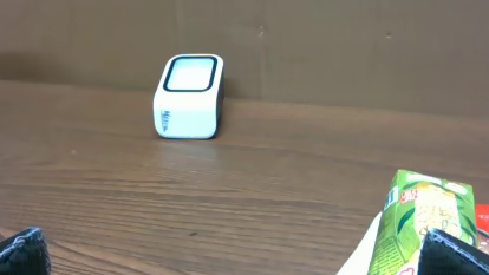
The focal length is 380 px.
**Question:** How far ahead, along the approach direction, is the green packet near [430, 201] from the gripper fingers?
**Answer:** The axial distance from the jaws to the green packet near [430, 201] is 0.140 metres.

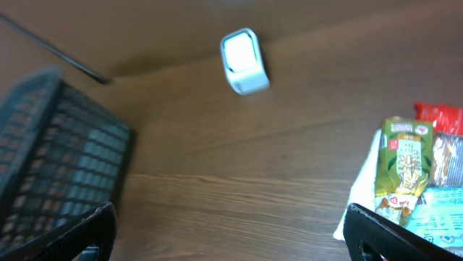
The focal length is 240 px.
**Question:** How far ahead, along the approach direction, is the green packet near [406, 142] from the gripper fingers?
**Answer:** The axial distance from the jaws to the green packet near [406, 142] is 0.208 metres.

